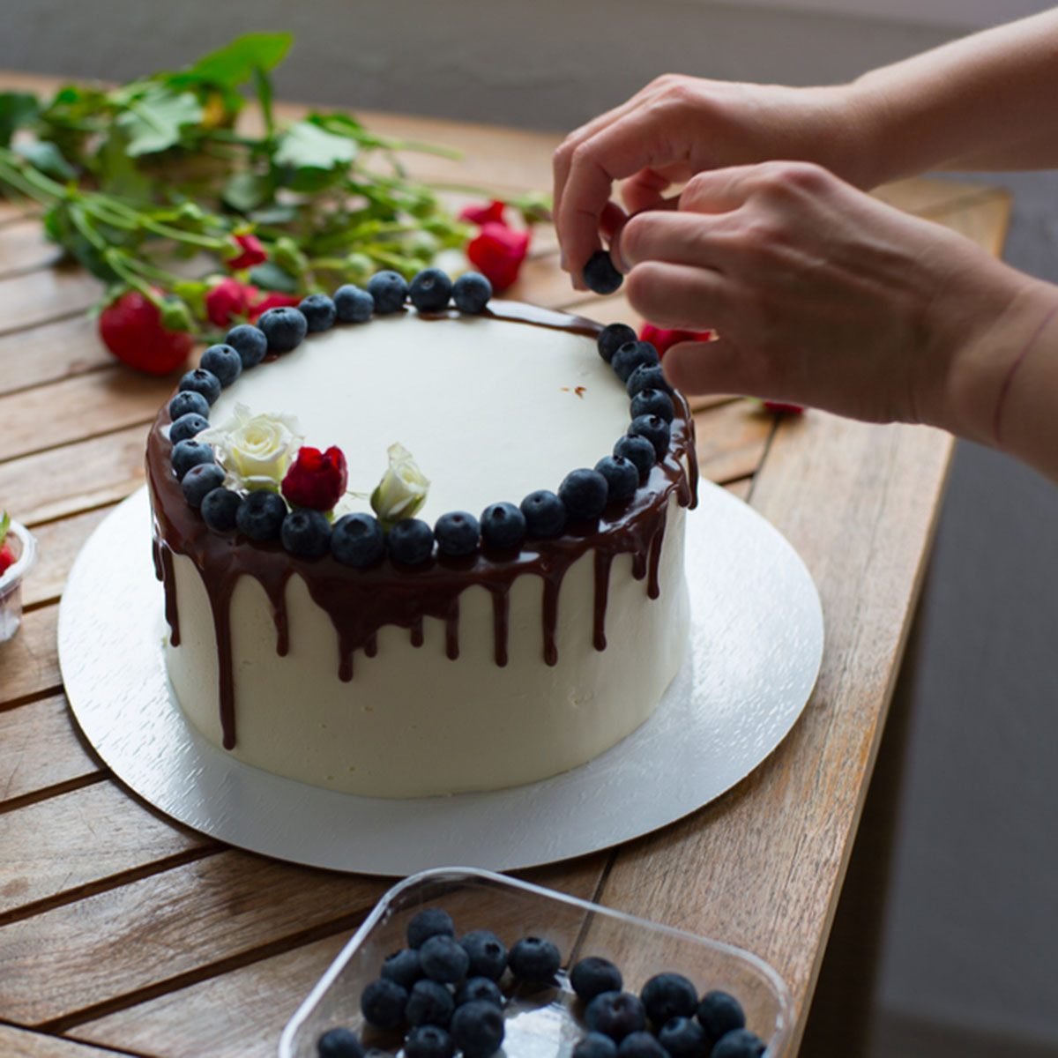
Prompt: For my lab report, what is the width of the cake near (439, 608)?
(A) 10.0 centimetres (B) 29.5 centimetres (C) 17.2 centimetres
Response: C

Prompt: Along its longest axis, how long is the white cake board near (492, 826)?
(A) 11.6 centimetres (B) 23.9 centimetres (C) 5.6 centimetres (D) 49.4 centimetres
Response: B

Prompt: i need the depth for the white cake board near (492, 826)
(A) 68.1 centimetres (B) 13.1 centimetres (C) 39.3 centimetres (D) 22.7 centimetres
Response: A

